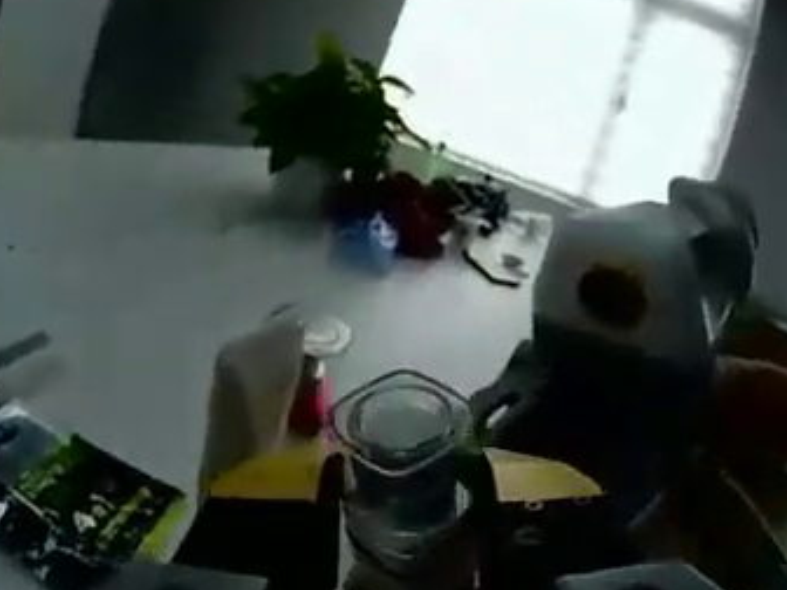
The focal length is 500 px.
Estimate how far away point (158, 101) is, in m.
2.824
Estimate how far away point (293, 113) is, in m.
0.978
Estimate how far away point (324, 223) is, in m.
1.027
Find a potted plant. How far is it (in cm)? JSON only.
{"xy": [329, 122], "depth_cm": 95.1}
